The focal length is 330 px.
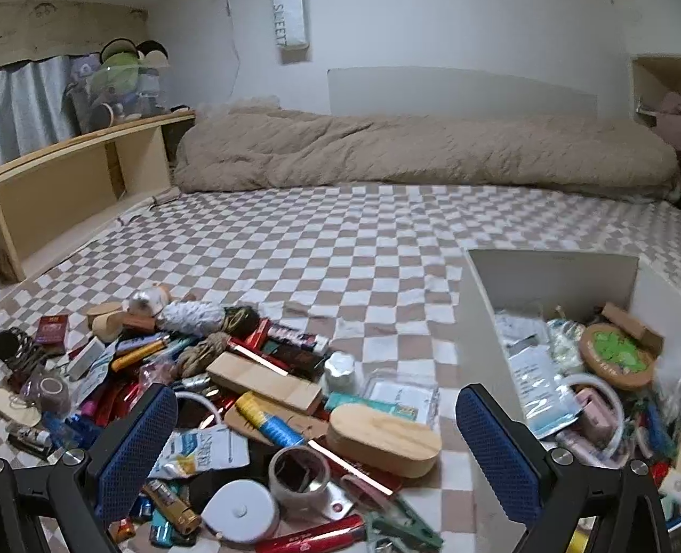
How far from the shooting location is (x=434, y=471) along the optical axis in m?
0.224

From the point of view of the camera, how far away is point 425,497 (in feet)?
0.669

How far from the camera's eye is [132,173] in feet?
3.470

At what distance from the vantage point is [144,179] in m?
1.063

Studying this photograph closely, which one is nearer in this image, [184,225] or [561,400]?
[561,400]

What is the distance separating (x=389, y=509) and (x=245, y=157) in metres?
1.045

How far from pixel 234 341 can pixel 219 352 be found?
0.021 m

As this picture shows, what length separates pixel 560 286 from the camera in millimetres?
321

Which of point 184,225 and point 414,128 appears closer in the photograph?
point 184,225

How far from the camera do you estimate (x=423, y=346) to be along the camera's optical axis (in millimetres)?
357

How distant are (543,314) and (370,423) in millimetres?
243

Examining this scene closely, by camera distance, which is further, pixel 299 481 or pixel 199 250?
pixel 199 250

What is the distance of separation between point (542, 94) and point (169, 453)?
149.7 centimetres

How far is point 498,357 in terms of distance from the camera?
19.4 cm

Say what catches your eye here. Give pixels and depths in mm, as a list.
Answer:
- white round tape measure [238,511]: 184 mm
- oval wooden lidded case [382,439]: 220 mm

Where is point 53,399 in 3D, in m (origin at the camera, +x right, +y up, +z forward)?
(-0.321, -0.135, 0.245)

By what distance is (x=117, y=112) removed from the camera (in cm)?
78.0

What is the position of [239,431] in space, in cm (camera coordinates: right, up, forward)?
(-8.8, -13.7, 25.9)
